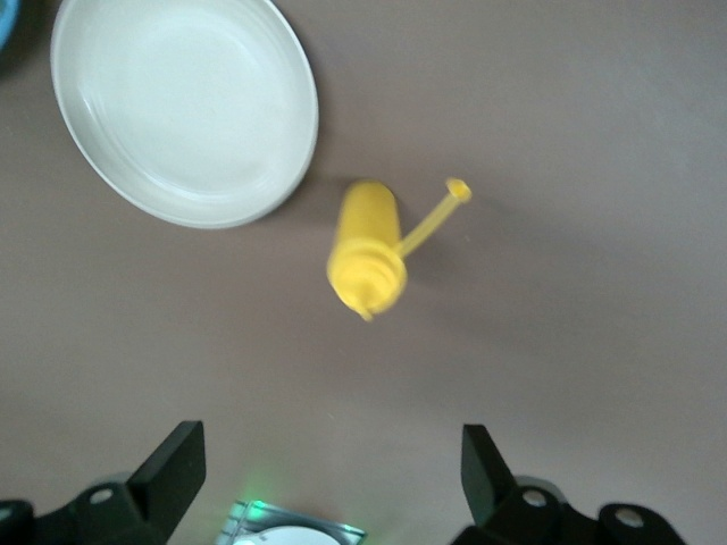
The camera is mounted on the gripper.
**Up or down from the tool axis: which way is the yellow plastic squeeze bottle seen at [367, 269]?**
Move up.

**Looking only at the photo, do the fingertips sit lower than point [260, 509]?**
No.

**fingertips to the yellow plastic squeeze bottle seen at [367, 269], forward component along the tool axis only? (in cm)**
Around 10.9 cm forward.

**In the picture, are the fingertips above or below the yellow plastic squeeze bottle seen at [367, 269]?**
In the picture, the fingertips are below the yellow plastic squeeze bottle seen at [367, 269].

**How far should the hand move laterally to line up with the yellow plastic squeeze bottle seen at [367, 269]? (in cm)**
Should be 1.3 cm to the right.

